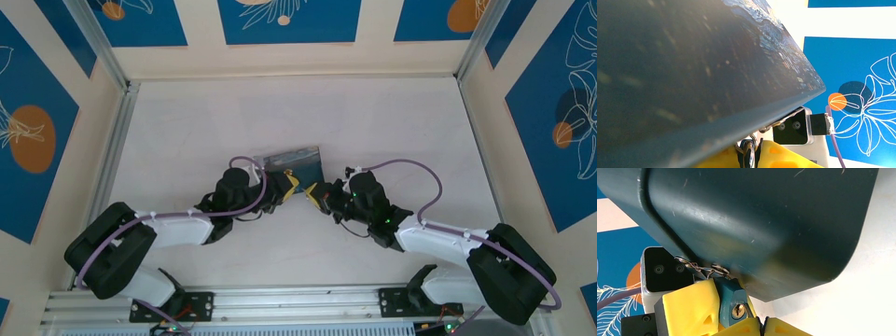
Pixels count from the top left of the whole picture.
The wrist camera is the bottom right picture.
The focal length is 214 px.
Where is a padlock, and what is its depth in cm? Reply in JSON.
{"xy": [733, 298], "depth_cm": 10.8}
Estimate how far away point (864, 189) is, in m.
0.06
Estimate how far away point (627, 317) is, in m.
0.15
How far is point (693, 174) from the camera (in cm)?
6.0
